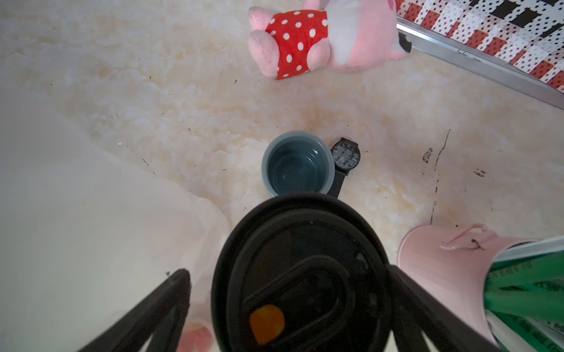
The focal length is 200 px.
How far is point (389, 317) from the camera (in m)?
0.09
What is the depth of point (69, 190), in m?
0.27
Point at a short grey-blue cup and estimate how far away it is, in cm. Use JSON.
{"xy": [298, 164], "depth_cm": 26.5}
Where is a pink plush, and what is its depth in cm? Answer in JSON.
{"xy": [343, 38], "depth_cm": 22.9}
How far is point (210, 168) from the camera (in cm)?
27.9
